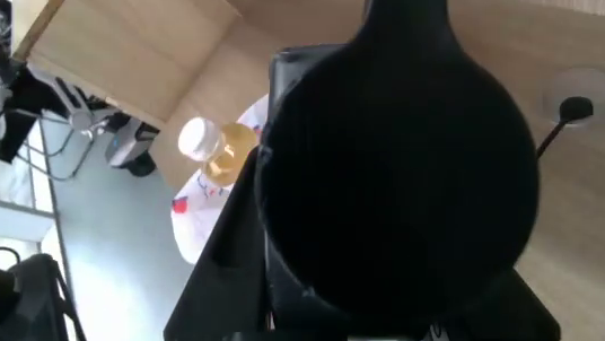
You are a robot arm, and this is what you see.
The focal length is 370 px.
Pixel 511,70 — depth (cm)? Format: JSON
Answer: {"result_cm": 35.7}
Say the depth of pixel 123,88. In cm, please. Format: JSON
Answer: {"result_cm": 67.8}
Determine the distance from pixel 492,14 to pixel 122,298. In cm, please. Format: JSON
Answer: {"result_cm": 184.5}
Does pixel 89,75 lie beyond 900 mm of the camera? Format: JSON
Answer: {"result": false}
